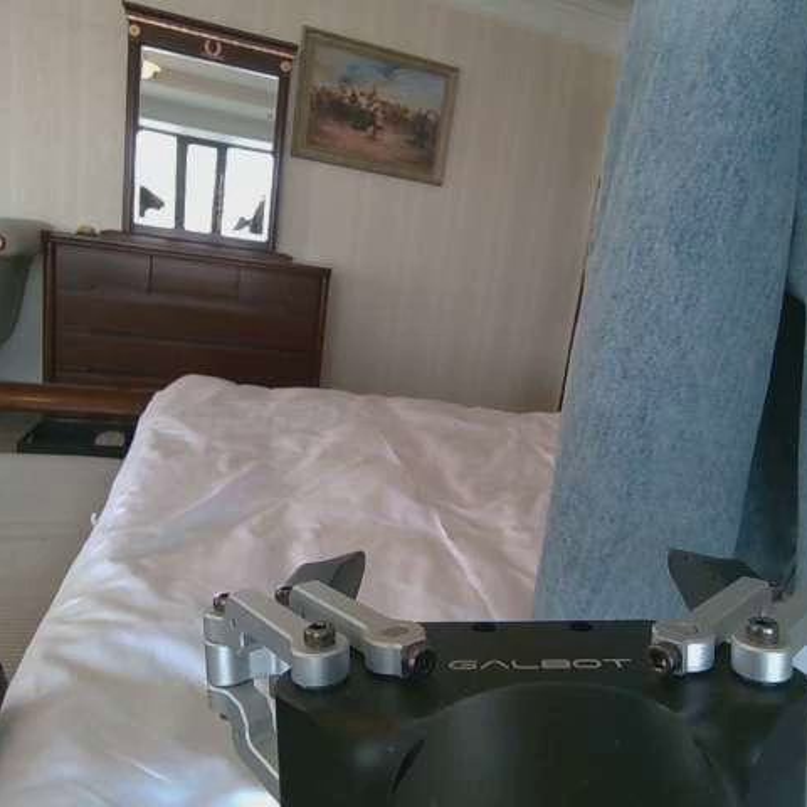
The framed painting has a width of 3 ft.
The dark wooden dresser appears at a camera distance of 10 ft.
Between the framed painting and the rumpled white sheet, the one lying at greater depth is the framed painting.
